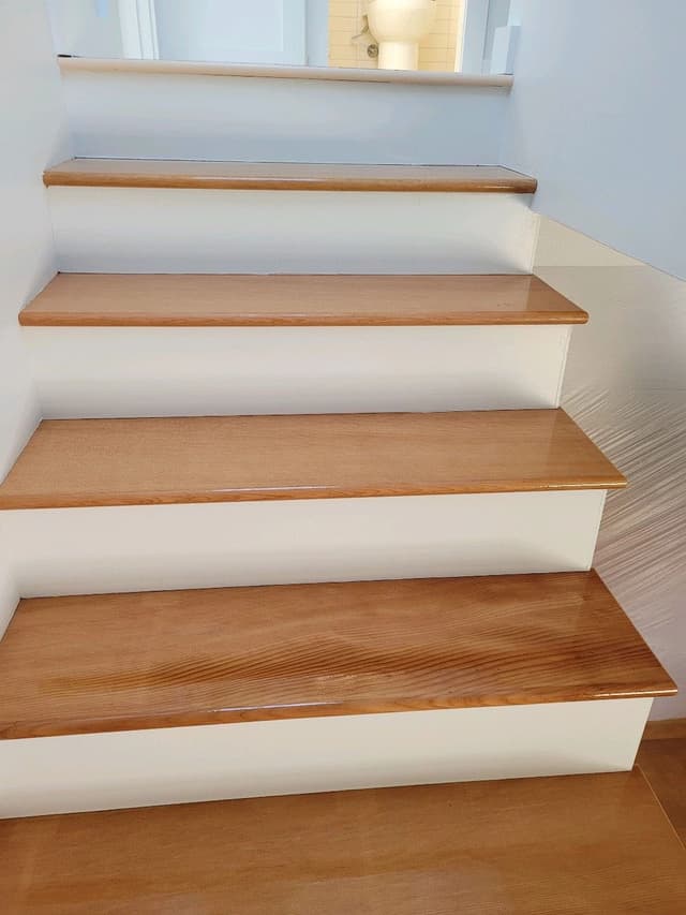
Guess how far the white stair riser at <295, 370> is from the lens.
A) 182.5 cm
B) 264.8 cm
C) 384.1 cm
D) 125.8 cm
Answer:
A)
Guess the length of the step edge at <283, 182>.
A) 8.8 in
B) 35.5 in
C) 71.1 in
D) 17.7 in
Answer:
B)
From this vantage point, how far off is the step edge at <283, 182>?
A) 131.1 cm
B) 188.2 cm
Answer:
B)
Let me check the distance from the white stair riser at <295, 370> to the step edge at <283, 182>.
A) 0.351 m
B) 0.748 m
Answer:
A)
